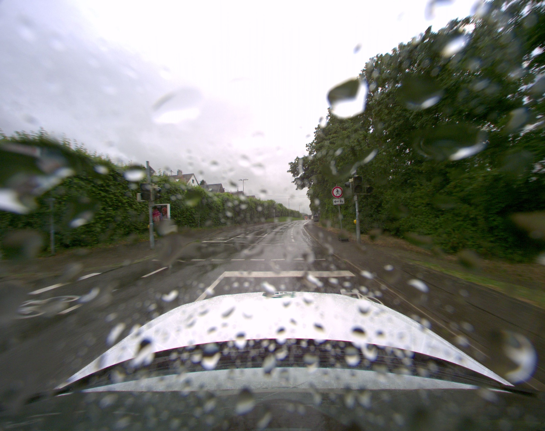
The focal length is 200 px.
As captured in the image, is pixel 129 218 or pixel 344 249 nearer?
pixel 344 249

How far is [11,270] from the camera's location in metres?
6.04

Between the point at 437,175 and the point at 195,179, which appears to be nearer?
the point at 437,175

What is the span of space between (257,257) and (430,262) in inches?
211

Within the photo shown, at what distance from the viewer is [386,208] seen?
8.94m

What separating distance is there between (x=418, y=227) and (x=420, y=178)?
2.65 meters

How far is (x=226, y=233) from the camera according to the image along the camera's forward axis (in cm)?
1884

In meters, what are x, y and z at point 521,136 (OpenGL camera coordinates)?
(5.96, 1.87, -4.95)

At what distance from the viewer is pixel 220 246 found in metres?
24.4

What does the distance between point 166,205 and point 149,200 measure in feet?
14.7

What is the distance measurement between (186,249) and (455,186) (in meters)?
11.5

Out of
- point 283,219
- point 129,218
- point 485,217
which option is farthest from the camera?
point 283,219

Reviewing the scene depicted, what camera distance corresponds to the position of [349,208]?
1294cm

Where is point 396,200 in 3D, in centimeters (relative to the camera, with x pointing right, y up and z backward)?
(563, 63, -953)

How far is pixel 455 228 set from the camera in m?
7.10

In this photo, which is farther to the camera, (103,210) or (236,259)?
(103,210)

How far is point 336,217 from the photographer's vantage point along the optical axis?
17339mm

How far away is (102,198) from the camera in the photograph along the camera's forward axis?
9.60m

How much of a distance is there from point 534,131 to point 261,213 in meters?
41.3

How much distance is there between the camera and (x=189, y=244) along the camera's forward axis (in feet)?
37.4

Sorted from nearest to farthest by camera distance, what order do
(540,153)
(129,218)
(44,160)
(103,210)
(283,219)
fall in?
(540,153), (44,160), (103,210), (129,218), (283,219)

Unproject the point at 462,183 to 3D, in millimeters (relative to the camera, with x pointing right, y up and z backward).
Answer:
(5981, 965, -6565)

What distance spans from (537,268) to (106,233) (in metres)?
15.9
